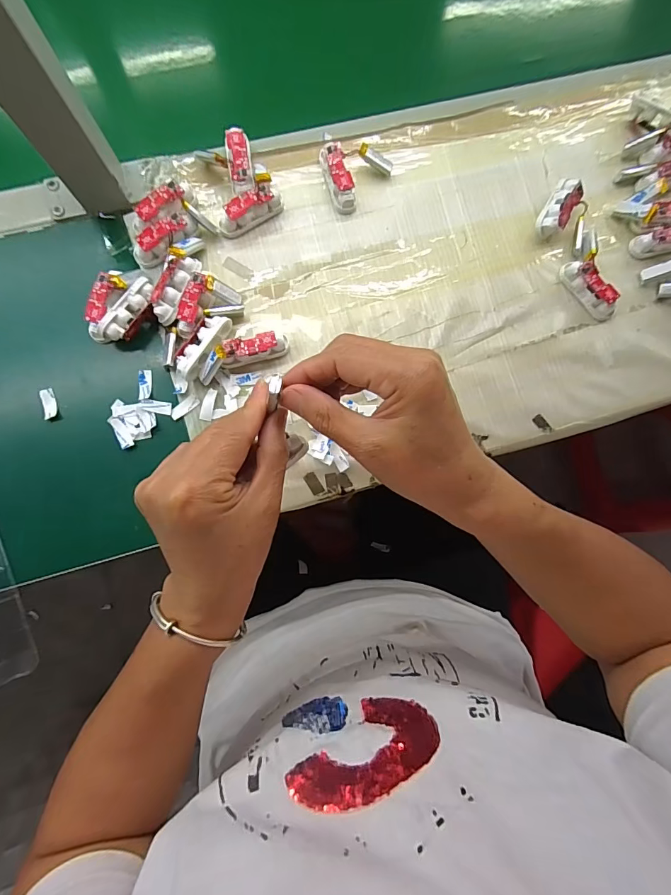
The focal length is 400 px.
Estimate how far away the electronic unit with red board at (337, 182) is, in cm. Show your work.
Endpoints: (326, 142), (351, 214)
Physical size ≈ 6.9 cm
Size in the image = sqrt((351 - 326)^2 + (214 - 142)^2) = 76 px
Distance = focal length * physical size / size in the image = 400 * 6.9 / 76 = 36.3 cm
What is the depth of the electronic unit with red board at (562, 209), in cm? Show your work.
Endpoints: (579, 179), (541, 238)
Physical size ≈ 6.6 cm
Size in the image = sqrt((579 - 541)^2 + (238 - 179)^2) = 70 px
Distance = focal length * physical size / size in the image = 400 * 6.6 / 70 = 37.7 cm
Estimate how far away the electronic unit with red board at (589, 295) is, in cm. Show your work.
Endpoints: (567, 262), (612, 316)
Physical size ≈ 6.4 cm
Size in the image = sqrt((612 - 567)^2 + (316 - 262)^2) = 70 px
Distance = focal length * physical size / size in the image = 400 * 6.4 / 70 = 36.6 cm
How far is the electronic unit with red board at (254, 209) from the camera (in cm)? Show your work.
Endpoints: (219, 227), (279, 194)
Physical size ≈ 6.1 cm
Size in the image = sqrt((279 - 219)^2 + (227 - 194)^2) = 68 px
Distance = focal length * physical size / size in the image = 400 * 6.1 / 68 = 35.9 cm
